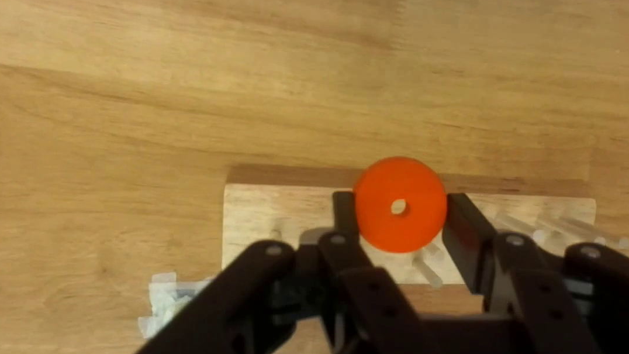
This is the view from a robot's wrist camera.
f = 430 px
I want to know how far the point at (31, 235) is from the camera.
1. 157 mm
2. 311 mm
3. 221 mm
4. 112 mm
3.
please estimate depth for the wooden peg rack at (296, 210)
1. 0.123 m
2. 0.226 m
2.
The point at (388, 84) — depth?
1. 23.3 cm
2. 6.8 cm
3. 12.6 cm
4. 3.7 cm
1.
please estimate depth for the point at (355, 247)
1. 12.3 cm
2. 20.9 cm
1.
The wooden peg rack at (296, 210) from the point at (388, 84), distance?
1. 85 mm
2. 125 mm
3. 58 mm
1.
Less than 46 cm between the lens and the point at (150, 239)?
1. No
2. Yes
2.
